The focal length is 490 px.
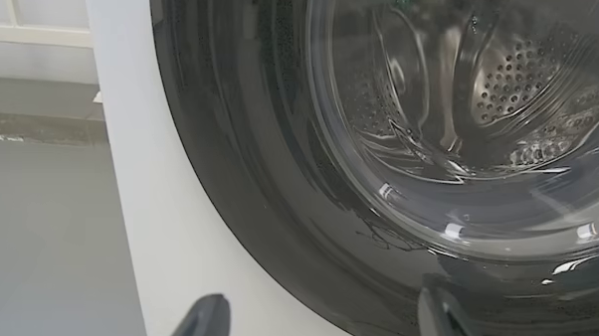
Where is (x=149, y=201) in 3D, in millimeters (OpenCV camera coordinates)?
(-123, 29, 417)

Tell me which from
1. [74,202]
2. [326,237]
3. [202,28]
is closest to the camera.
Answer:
[202,28]

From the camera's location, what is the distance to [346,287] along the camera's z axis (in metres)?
0.400

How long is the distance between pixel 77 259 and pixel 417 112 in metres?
0.663

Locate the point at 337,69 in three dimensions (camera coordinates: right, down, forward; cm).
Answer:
(2.7, -7.1, 37.2)

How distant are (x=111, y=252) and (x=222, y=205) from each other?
0.561m

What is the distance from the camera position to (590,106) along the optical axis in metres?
0.388

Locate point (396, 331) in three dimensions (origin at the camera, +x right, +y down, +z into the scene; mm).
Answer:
(80, 137, 401)

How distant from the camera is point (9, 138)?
1231 millimetres

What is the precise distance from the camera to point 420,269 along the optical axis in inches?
15.47

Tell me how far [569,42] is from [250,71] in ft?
0.775

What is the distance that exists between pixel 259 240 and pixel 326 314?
0.287 feet

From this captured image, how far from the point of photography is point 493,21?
0.366 metres

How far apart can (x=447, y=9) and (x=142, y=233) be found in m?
0.303

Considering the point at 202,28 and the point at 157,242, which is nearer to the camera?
the point at 202,28

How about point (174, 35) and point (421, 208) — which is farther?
point (421, 208)

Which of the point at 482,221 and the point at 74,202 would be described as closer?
the point at 482,221

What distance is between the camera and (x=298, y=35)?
1.134 feet

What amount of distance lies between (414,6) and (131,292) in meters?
0.609

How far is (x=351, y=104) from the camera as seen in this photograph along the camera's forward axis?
1.268 ft

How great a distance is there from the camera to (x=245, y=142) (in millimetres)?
356

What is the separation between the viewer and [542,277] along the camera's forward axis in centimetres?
38.9

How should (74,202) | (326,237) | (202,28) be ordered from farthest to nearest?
(74,202) > (326,237) > (202,28)
